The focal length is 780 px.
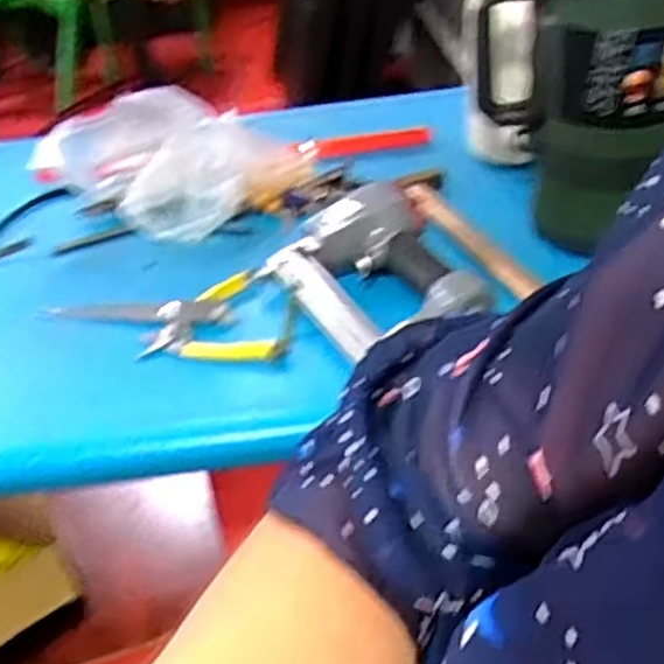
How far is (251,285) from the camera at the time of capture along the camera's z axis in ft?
2.466

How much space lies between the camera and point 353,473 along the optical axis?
28.6cm

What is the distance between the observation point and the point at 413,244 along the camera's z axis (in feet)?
2.411

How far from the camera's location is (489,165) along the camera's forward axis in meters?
0.924

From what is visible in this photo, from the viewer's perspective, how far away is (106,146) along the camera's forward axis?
0.906 metres

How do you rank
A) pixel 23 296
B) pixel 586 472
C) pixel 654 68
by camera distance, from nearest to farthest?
pixel 586 472
pixel 654 68
pixel 23 296

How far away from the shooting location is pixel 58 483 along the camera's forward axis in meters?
0.623

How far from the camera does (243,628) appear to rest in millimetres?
259

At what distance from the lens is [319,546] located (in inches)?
11.02

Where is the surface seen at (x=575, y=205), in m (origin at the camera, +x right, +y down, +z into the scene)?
(0.231, -0.120, 0.732)

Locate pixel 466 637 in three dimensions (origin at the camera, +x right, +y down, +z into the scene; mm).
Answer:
(41, 93, 236)

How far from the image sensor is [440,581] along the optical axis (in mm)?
274

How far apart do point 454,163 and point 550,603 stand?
77.8 cm

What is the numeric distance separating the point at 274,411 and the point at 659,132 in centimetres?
40.6

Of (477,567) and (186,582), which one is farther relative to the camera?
(186,582)

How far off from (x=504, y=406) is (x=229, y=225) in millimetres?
651

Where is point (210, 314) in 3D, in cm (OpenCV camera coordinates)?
(-11.2, -1.6, 71.9)

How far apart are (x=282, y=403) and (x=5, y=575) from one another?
0.565 metres

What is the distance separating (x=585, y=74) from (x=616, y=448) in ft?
1.719

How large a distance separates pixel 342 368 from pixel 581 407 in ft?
1.416

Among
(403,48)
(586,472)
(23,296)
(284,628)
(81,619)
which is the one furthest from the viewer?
(403,48)

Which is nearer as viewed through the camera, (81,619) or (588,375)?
(588,375)

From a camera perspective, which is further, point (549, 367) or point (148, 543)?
point (148, 543)
